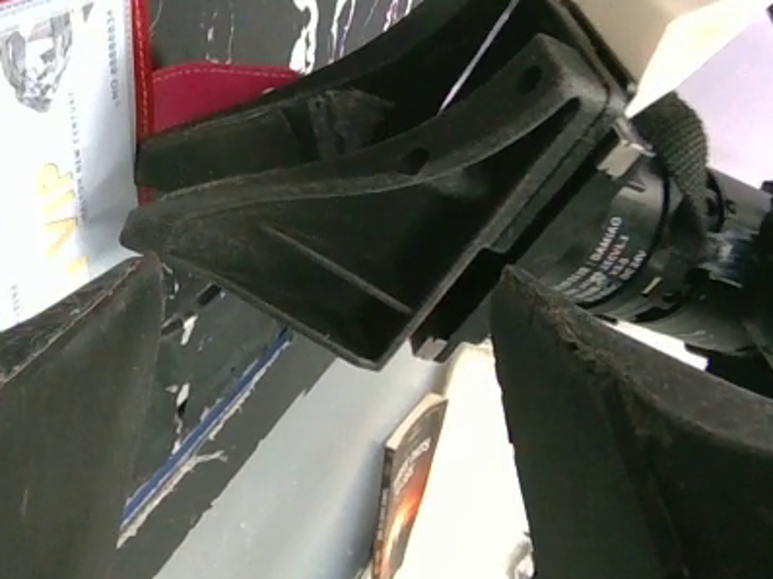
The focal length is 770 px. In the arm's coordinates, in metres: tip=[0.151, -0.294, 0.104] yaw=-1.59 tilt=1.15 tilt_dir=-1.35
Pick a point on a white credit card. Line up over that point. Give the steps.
White credit card: pixel (41, 70)
Where the gripper would land: (12, 176)
Gap right in the image ≈ 0.016 m
Gap up in the image ≈ 0.020 m
Image right, in the arm's axes = (cos(yaw), sin(yaw)) = (cos(-1.59), sin(-1.59)) = (-0.019, -1.000)
Image up, in the arm's axes = (-sin(yaw), cos(yaw)) = (1.000, -0.019)
Move = gap right × image right + gap up × image up = 0.016 × (-0.019, -1.000) + 0.020 × (1.000, -0.019) = (0.020, -0.016) m
Target = tip + move = (0.151, -0.294) + (0.020, -0.016) = (0.171, -0.310) m
Length of the move = √(0.020² + (-0.016)²) = 0.026 m
Lined up to begin with (within 0.02 m)? 0.026 ≥ 0.02, so no
